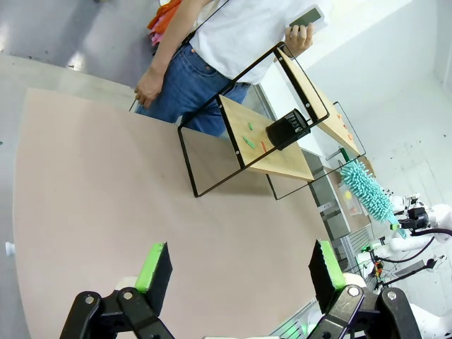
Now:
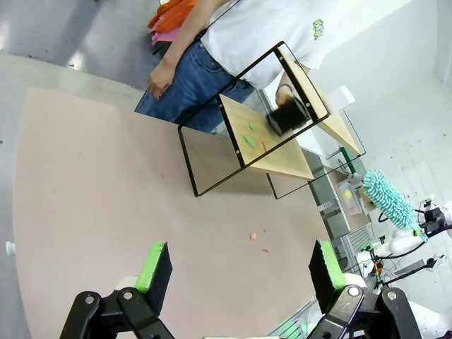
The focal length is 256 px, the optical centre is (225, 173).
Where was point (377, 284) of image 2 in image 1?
[377, 285]
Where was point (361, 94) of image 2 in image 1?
[361, 95]
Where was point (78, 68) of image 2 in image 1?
[77, 69]
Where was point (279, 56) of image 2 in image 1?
[279, 56]
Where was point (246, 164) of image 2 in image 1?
[245, 164]
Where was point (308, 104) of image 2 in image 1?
[308, 104]
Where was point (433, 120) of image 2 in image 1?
[433, 121]
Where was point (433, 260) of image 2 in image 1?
[434, 261]
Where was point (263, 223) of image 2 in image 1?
[263, 224]
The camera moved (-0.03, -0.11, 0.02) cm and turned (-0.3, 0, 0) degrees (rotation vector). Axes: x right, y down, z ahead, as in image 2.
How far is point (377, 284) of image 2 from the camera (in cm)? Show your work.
Match in image 1: (377, 285)
Lens distortion: too large to triangulate
Depth ≈ 199.7 cm
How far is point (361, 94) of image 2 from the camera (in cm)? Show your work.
Match in image 1: (361, 95)
Lens distortion: too large to triangulate
Depth ≈ 283.2 cm
